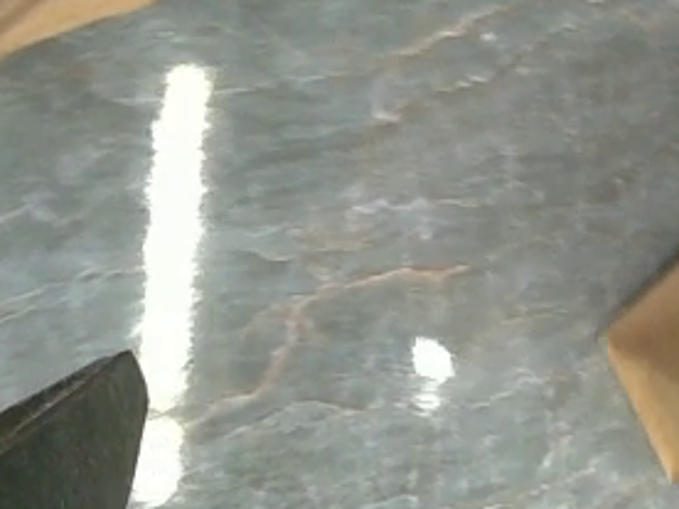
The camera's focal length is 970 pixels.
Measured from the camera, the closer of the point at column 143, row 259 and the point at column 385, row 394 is the point at column 143, row 259.
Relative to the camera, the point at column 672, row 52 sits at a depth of 417 millimeters.
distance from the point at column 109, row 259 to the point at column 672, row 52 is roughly 259 millimeters
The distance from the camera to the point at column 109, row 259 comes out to 320 millimeters.
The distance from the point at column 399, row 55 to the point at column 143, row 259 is 116 millimeters.
